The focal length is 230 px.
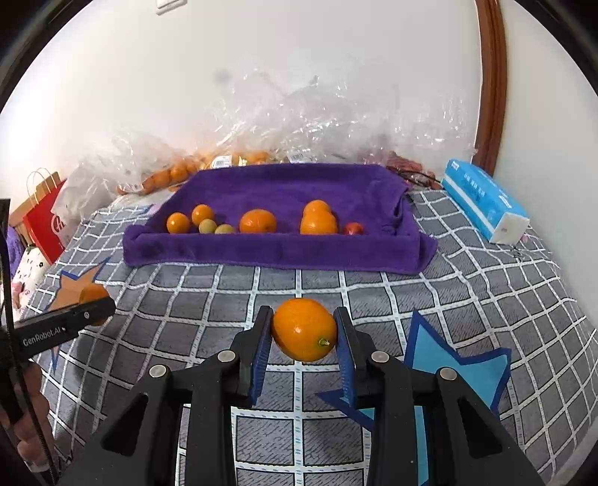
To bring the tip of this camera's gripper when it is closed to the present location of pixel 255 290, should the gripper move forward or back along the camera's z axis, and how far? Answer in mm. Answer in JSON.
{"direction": "forward", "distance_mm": 85}

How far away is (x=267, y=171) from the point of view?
37.2 cm

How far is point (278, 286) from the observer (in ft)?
0.714

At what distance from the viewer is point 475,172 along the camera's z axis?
0.275 metres

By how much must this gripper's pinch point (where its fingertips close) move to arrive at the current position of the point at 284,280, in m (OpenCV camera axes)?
(-0.020, -0.012, 0.095)

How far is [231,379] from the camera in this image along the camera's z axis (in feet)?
0.222

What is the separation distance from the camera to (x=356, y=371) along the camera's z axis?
0.070 m

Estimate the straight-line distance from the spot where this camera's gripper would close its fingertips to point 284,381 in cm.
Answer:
5.6

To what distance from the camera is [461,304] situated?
0.176m

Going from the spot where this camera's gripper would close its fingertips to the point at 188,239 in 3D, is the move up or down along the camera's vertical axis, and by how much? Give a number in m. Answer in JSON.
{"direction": "up", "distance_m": 0.053}

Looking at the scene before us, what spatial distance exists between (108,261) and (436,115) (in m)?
0.663

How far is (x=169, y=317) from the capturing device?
0.613 ft

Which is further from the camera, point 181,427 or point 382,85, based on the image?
point 382,85

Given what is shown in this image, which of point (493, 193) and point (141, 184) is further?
point (141, 184)

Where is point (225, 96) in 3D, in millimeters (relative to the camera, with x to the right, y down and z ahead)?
(-180, -365, 418)

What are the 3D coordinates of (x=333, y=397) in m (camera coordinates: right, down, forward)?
(0.020, 0.095, 0.132)

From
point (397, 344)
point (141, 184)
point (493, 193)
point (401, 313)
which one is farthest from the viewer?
point (141, 184)

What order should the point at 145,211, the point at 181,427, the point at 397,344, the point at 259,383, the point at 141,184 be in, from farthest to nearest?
1. the point at 141,184
2. the point at 145,211
3. the point at 397,344
4. the point at 181,427
5. the point at 259,383

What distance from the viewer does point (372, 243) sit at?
211 mm

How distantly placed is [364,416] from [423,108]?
59.8 cm

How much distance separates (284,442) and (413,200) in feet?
1.148

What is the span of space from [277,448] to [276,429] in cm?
1.3

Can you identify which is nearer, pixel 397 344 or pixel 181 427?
pixel 181 427

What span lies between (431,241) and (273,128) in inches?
14.32

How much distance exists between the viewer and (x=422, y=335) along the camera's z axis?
16.5 centimetres

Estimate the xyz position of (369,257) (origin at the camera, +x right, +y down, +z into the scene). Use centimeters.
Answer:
(6.4, 0.2, 21.6)

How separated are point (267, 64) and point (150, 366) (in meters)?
0.560
